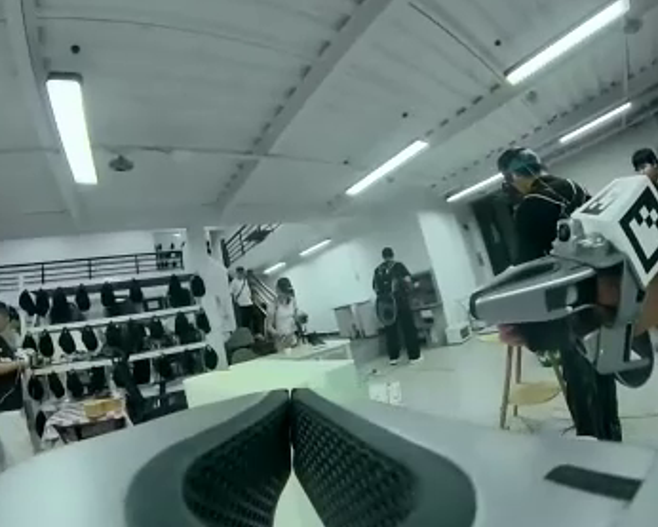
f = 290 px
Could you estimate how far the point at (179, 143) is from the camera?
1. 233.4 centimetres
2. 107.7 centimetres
1
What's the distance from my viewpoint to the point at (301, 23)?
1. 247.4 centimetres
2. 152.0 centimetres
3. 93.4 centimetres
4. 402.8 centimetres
2
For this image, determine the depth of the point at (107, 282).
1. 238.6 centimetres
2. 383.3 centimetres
1
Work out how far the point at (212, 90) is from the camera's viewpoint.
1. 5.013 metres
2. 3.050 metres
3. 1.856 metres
3
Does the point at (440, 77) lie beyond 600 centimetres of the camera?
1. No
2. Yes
1
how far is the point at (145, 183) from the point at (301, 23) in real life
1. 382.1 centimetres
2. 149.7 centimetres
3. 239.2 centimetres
3
